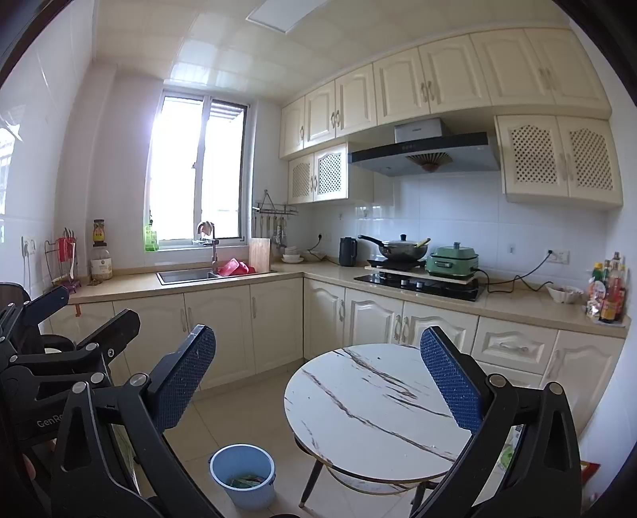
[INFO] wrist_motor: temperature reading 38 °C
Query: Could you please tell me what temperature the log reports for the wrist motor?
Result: The log reports a wrist motor temperature of 38 °C.
Query: Depth comparison between the round table located at (x=374, y=411) and pixel (x=129, y=189): which is farther?
Result: pixel (x=129, y=189)
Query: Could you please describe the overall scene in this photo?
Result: This is a bright kitchen with cream cabinets above and below a long, angled counter. A sink sits near a window, and cookware rests on and beside the stove beneath a dark range hood. Two black gripper arms with blue textured pads reach in from the bottom of the view.
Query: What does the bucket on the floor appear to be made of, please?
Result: Probably plastic
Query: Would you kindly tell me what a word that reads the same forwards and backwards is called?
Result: A palindrome
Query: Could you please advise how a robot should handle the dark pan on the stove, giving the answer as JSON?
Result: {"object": "dark pan", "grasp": "by the long handle", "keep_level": true, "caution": "it may be hot or contain food, so check first and move slowly"}
